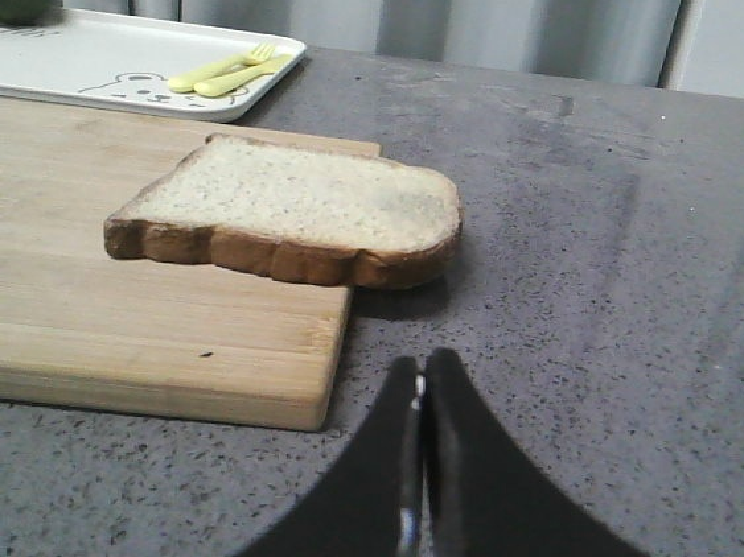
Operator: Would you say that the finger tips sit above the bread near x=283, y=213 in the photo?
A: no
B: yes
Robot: A: no
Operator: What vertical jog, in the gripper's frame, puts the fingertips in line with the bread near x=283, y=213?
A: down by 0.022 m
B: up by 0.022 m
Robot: A: down by 0.022 m
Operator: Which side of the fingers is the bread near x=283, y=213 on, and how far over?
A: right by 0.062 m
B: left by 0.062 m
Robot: B: left by 0.062 m
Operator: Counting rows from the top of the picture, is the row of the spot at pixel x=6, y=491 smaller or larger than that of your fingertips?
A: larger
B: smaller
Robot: A: larger
